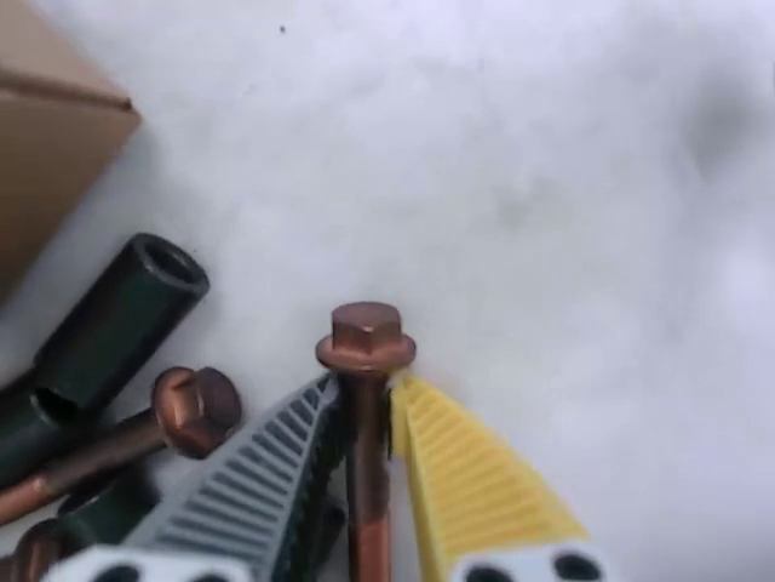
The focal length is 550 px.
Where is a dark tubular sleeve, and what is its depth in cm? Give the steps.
Position in the image: (120, 319)
Endpoints: (56, 393), (182, 250)
Apparent size = √((182 - 56)² + (393 - 250)²) = 191 px
Physical size ≈ 4.1 cm
Depth = focal length × physical size / apparent size = 550 × 4.1 / 191 = 11.8 cm
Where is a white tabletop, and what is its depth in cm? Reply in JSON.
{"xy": [545, 159], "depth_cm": 12.1}
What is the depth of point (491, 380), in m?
0.130
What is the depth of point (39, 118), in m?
0.094
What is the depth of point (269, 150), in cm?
12.2
